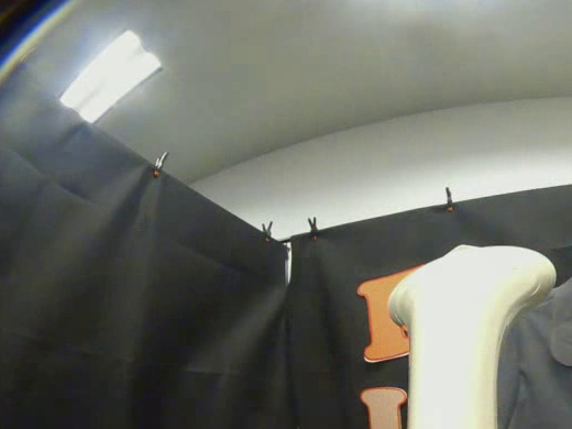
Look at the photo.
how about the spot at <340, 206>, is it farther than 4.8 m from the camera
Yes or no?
no
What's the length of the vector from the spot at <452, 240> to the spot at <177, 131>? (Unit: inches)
93.1 in
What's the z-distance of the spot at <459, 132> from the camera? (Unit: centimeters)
211.6 cm
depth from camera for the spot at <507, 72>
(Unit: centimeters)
188.9 cm
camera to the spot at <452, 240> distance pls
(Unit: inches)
45.6 in
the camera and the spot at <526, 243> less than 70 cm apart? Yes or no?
no
